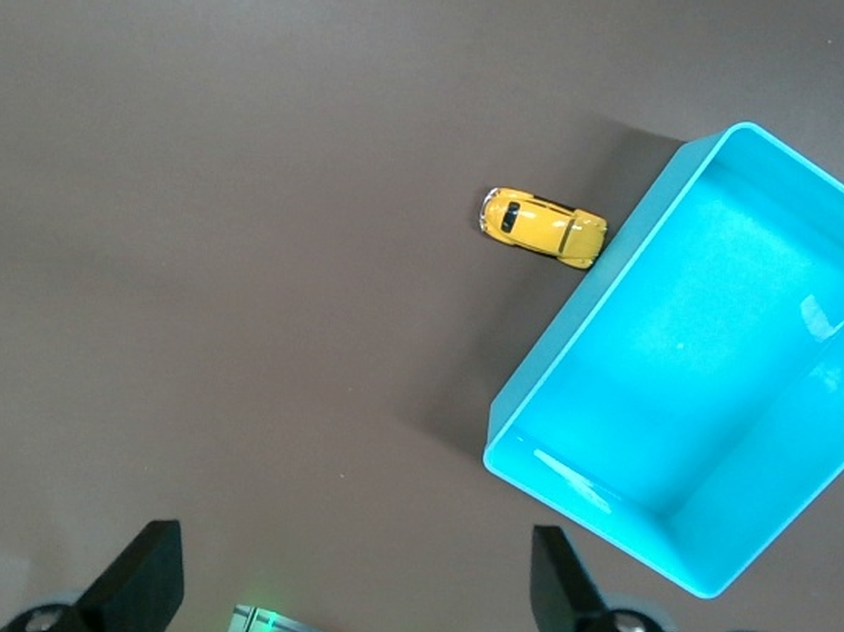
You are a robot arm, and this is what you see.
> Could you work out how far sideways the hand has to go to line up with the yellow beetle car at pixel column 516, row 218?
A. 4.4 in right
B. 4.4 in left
A. 4.4 in right
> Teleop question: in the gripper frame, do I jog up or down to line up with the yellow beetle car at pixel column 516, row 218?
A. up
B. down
A. up
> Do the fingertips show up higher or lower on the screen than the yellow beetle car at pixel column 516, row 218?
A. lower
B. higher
A. lower
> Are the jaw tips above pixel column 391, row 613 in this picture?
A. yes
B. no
A. yes
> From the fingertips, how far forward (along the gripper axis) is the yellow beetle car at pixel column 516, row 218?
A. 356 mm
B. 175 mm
A. 356 mm
